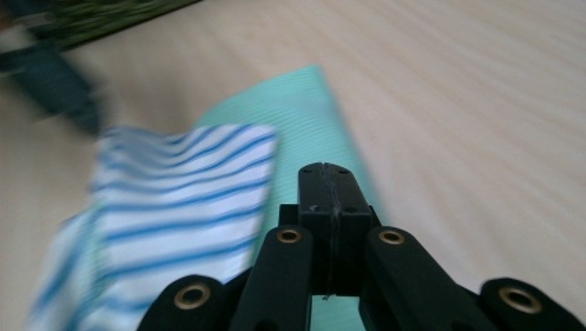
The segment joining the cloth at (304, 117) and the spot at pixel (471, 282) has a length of 12.7 centimeters.
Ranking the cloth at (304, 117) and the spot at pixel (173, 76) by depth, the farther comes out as the spot at pixel (173, 76).
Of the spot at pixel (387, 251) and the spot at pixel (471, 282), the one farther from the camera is the spot at pixel (471, 282).
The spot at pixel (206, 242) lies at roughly 15.0 centimeters from the camera.
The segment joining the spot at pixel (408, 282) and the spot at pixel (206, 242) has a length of 11.6 centimeters.
